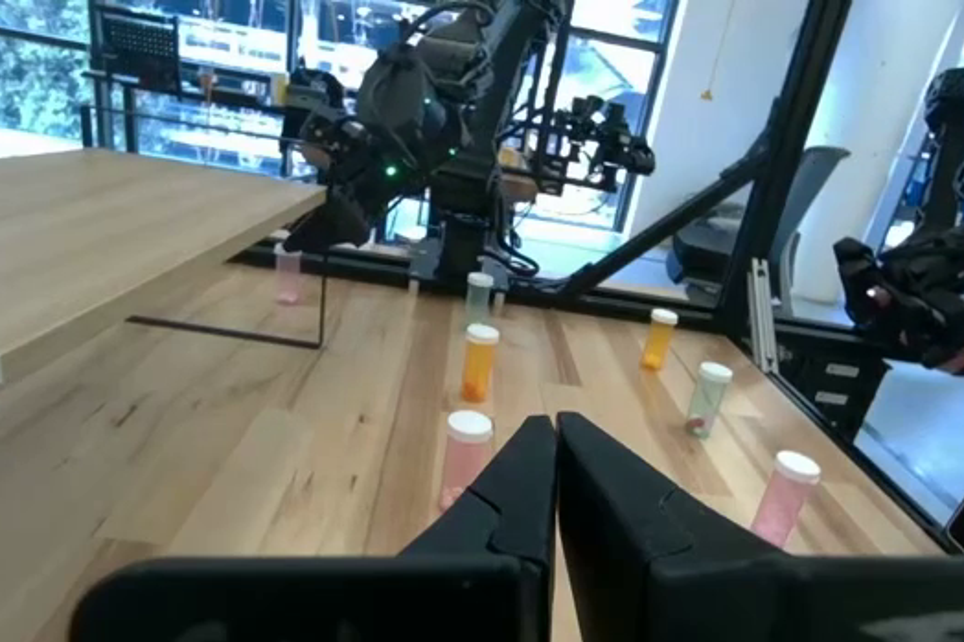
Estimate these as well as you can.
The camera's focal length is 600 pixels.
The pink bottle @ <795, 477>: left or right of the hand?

right

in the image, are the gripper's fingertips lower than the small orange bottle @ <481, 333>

yes

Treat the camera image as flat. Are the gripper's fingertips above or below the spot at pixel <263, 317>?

below

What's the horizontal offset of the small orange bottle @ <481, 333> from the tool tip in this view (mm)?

left: 25 mm

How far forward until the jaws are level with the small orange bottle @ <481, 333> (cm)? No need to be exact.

36 cm

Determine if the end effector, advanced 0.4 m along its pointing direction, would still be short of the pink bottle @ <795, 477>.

no

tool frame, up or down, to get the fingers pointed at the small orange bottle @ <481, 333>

down

